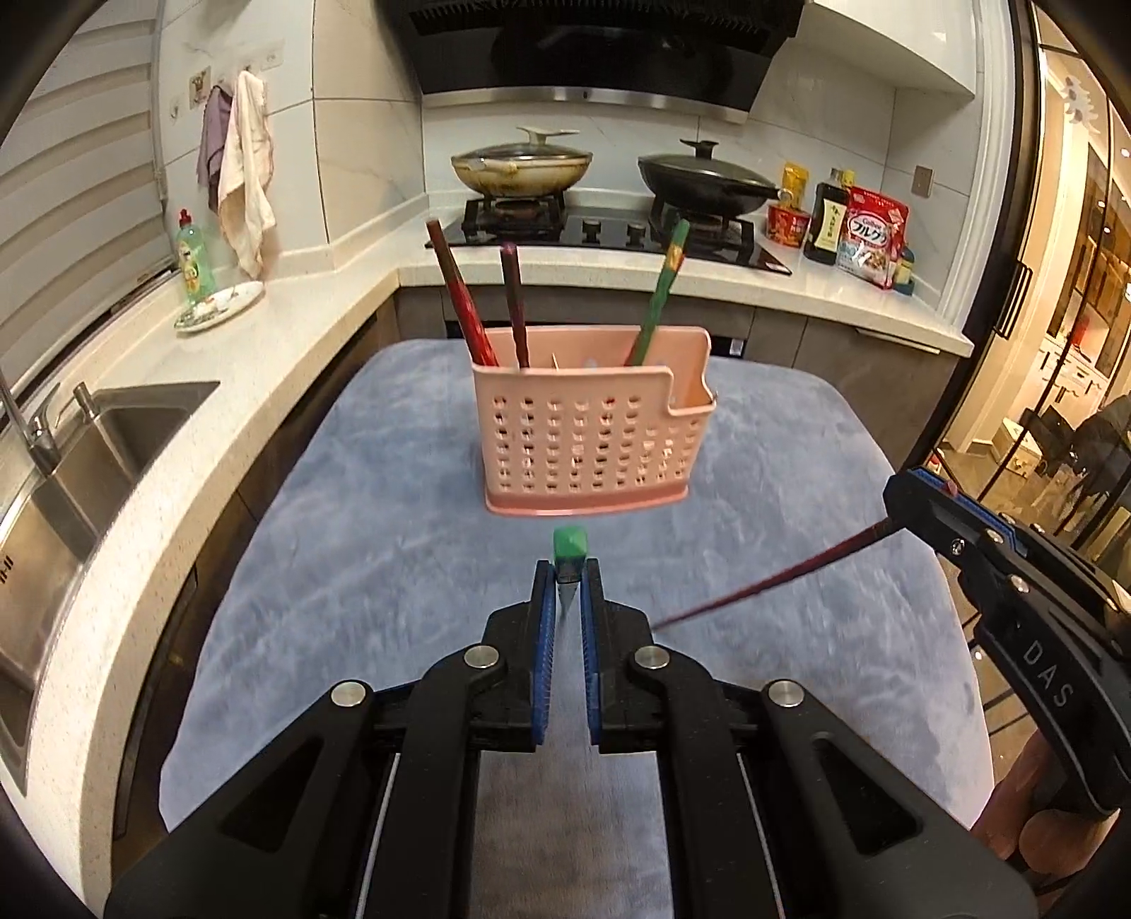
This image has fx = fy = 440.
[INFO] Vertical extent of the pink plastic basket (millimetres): 142
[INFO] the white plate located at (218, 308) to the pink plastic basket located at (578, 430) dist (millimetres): 758
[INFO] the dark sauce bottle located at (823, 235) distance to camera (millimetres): 855
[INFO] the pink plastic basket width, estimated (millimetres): 177
